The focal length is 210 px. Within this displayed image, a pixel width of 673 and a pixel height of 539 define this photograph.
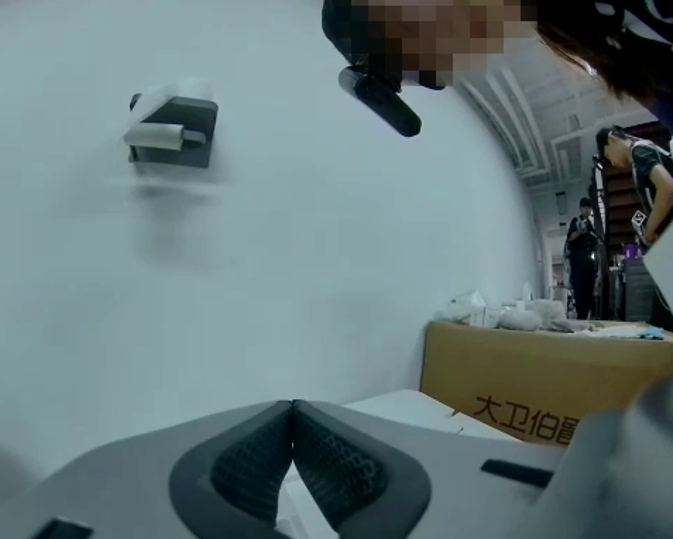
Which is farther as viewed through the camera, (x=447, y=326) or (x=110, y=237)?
(x=447, y=326)

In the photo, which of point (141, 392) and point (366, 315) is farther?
point (366, 315)

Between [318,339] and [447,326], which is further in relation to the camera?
[447,326]

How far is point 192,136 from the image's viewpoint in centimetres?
31.5

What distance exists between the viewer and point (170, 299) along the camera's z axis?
33.4cm

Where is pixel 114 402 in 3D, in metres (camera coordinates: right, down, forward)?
(-0.432, 0.260, 0.230)

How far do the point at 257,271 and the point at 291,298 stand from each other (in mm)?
101

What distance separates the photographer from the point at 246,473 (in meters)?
0.06

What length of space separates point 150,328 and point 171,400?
0.16 metres

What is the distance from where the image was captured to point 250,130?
0.46 metres

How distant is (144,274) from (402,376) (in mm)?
807

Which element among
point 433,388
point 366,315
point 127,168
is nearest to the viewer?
point 127,168

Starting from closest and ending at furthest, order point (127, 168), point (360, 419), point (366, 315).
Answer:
1. point (360, 419)
2. point (127, 168)
3. point (366, 315)

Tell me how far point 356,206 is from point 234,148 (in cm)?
35.3

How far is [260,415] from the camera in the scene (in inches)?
3.10

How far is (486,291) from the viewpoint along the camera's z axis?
1116mm

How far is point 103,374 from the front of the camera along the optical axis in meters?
0.23

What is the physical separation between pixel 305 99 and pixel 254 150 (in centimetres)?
26.5

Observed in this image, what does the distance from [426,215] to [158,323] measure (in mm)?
905

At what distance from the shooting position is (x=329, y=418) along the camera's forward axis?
8.0 centimetres

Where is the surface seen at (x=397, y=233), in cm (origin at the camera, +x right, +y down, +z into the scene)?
(19.8, -11.8, 70.4)

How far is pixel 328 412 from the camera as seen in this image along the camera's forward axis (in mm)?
86

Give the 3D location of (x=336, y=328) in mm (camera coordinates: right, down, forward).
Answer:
(3, 152, 546)
